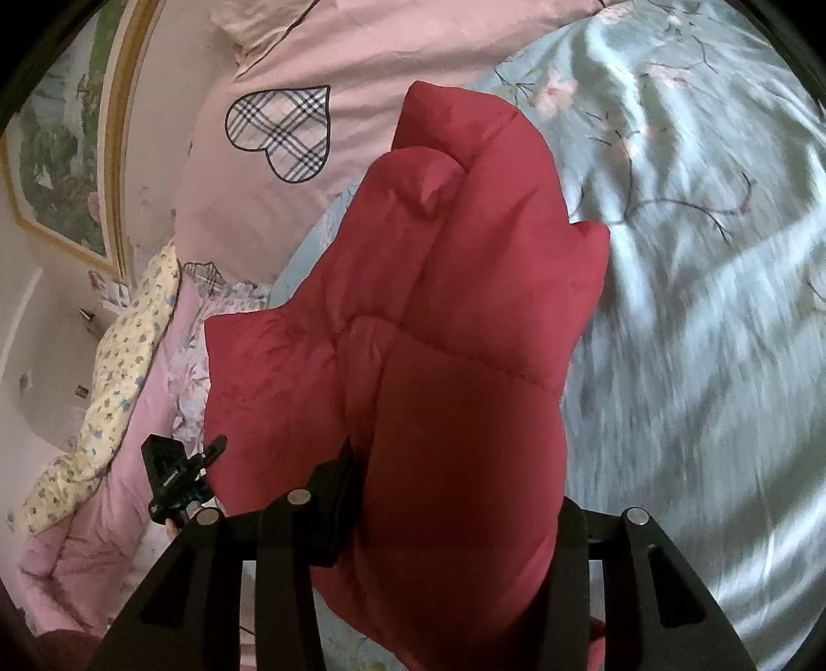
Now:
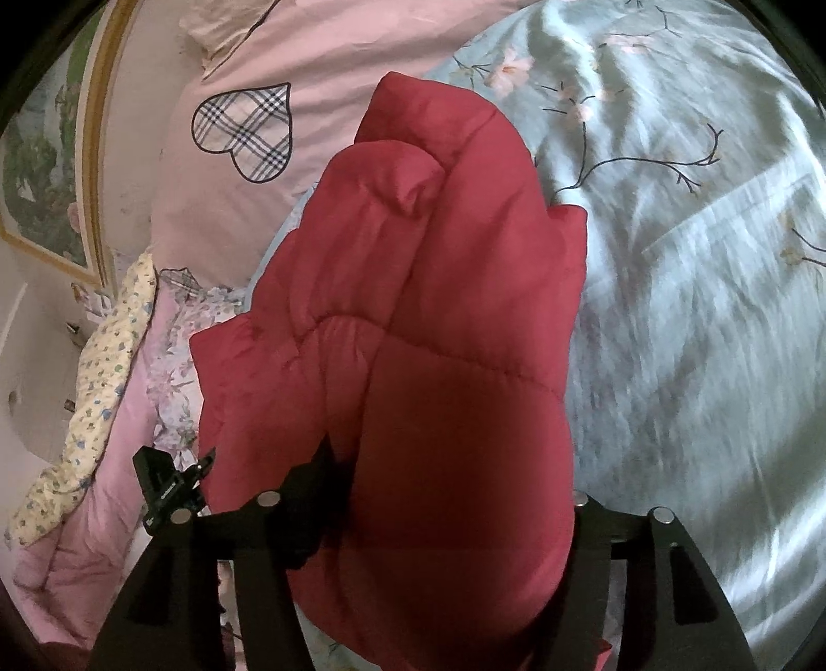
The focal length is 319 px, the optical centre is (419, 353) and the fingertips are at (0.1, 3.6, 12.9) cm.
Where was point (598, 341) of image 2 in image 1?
[637, 370]
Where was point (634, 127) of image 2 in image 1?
[677, 170]
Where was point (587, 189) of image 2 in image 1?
[632, 227]
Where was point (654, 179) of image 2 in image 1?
[693, 225]
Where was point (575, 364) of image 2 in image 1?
[618, 389]
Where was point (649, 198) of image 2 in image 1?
[687, 243]
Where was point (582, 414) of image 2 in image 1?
[621, 433]
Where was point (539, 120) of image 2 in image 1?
[585, 148]
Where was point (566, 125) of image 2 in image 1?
[611, 157]
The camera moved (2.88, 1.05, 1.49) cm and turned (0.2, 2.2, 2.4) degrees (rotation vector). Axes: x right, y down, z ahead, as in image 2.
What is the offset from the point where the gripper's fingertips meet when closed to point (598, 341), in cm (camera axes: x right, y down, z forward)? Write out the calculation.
Same point in image 1: (637, 370)
Lens distortion: too large to triangulate
Estimated depth ≈ 12.8 cm
Right of the camera ≈ 8.1 cm
Down from the camera ≈ -0.5 cm
From the fingertips = (right, down, depth) - fingertips = (8.1, -0.5, 12.8) - (0.1, 3.6, 12.9) = (8.0, -4.1, -0.1) cm
Is that point where the fingertips would close? no
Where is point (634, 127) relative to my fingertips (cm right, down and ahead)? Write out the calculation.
Same point in image 1: (677, 170)
Lens distortion: too large to triangulate
Estimated depth ≈ 12.5 cm
Right of the camera ≈ 13.4 cm
Down from the camera ≈ -14.0 cm
From the fingertips = (right, down, depth) - fingertips = (13.4, -14.0, 12.5) - (0.1, 3.6, 12.9) = (13.3, -17.6, -0.4) cm
Is that point where the fingertips would close? no
